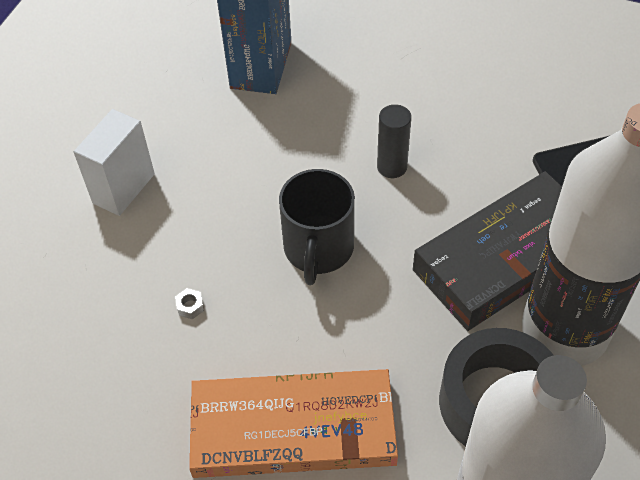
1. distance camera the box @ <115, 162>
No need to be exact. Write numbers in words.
thirty-eight inches
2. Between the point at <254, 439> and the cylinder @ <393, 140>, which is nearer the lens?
the point at <254, 439>
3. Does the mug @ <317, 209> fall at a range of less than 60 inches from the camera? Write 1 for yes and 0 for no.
1
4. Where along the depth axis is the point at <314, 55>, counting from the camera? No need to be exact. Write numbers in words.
forty-six inches
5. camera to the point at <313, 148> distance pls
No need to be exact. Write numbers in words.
forty-two inches
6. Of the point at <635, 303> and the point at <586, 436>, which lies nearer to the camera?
the point at <586, 436>
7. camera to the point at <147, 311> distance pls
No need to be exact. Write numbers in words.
thirty-eight inches
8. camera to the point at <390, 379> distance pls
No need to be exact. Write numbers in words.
thirty-six inches
